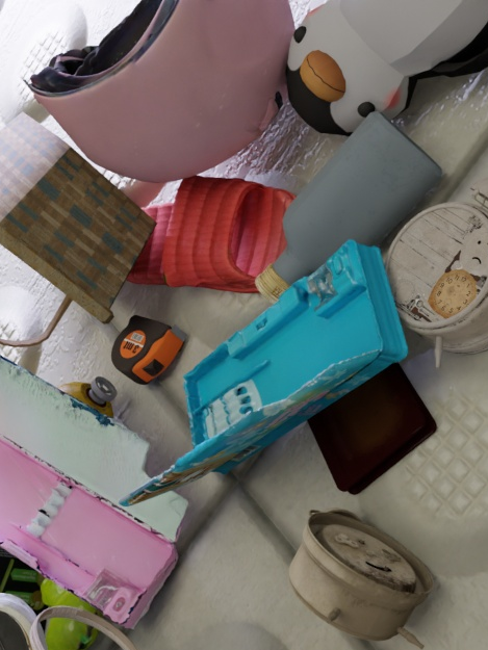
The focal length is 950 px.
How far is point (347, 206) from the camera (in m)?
0.716
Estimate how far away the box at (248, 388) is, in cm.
70.6
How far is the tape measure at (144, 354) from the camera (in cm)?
87.3
